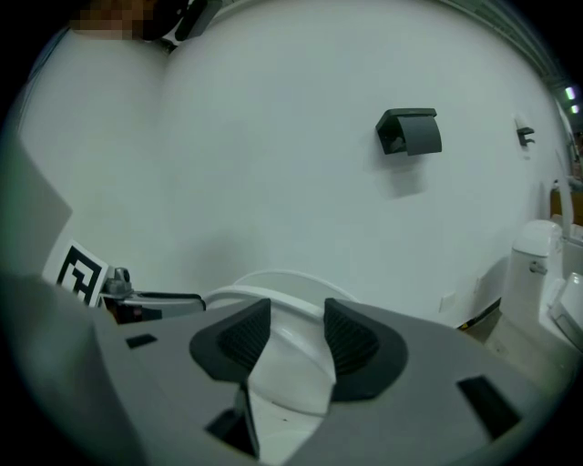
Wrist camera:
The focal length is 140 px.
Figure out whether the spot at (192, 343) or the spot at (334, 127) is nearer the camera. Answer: spot at (192, 343)
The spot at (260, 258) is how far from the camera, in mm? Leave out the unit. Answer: 500
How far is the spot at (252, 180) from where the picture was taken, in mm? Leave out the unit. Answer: 445
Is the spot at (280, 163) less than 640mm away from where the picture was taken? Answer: yes
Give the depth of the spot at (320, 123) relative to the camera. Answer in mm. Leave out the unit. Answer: 367
